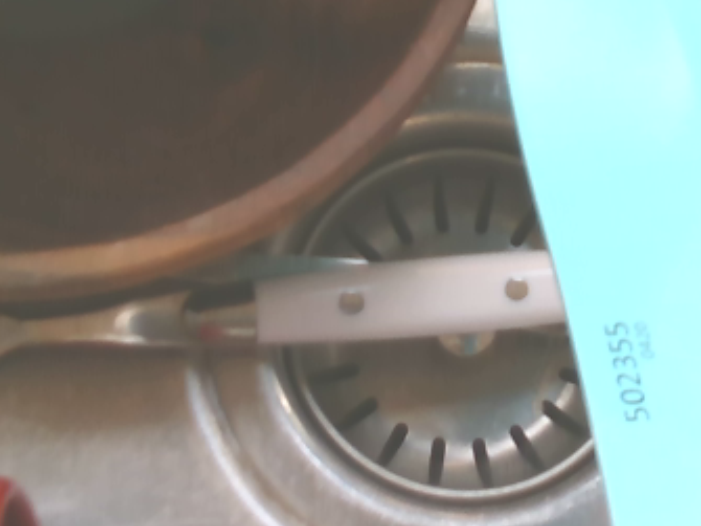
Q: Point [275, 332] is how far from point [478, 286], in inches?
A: About 1.7 in, straight-line.
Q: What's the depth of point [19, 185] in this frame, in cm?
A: 26.5 cm from the camera.
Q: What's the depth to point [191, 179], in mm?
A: About 276 mm from the camera.
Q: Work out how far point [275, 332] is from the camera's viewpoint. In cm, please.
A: The camera is 26.7 cm from point [275, 332].
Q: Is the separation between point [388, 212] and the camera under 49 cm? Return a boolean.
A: True
